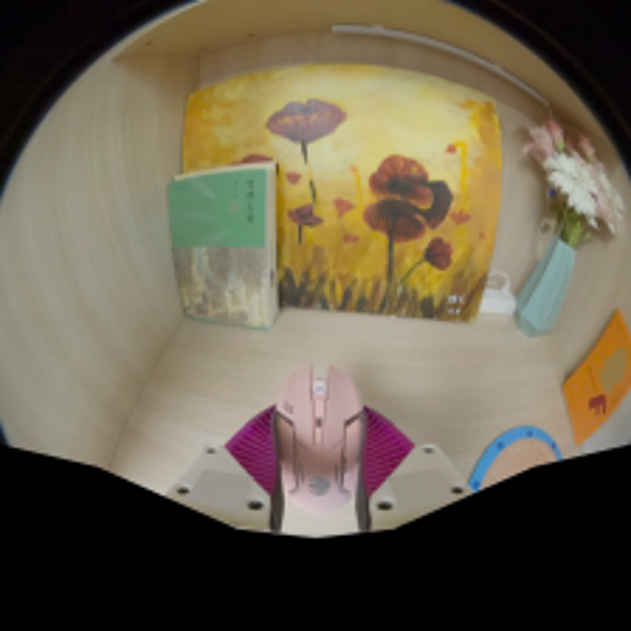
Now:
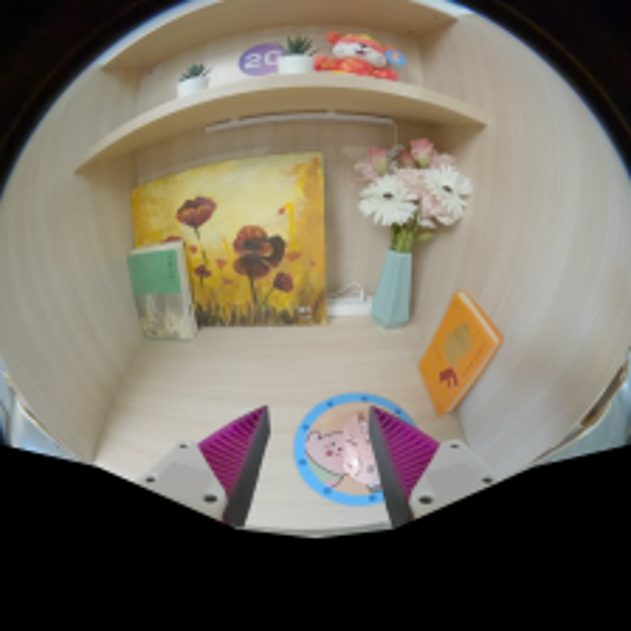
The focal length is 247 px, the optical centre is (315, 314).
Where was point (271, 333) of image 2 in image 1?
[404, 330]
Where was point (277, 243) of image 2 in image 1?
[441, 193]
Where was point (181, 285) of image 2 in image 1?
[267, 235]
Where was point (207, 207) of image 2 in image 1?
[328, 115]
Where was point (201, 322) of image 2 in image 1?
[286, 301]
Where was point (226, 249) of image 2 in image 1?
[357, 184]
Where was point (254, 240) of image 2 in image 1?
[407, 181]
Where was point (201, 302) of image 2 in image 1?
[293, 268]
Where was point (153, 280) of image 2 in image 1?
[212, 222]
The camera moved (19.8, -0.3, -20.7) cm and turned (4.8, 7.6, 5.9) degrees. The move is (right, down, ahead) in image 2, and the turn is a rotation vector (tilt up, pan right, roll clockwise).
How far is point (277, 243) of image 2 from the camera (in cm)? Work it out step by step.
Same point in image 1: (441, 193)
Lens distortion: too large to triangulate
Depth by eye ~ 51.3 cm
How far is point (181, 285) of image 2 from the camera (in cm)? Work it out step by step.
Same point in image 1: (267, 235)
Lens distortion: too large to triangulate
Depth by eye ~ 51.0 cm
